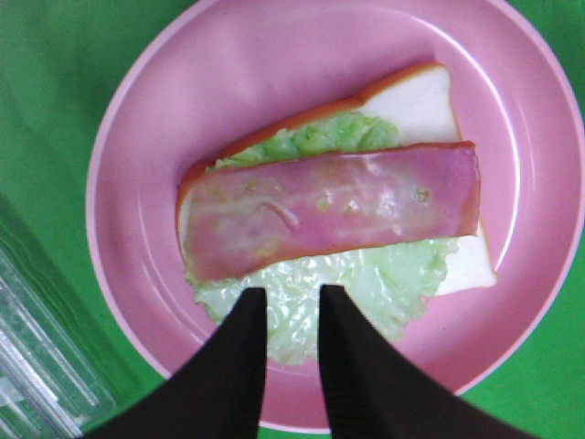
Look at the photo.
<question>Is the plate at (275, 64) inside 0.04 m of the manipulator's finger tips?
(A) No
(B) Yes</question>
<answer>A</answer>
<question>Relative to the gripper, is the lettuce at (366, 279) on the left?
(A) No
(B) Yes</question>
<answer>A</answer>
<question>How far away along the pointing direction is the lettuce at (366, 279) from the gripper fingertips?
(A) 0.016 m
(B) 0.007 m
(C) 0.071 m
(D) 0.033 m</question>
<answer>C</answer>
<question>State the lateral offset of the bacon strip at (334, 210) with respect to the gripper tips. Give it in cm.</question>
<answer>Right by 1.9 cm.</answer>
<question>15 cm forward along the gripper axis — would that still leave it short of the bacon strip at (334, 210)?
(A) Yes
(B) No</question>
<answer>B</answer>
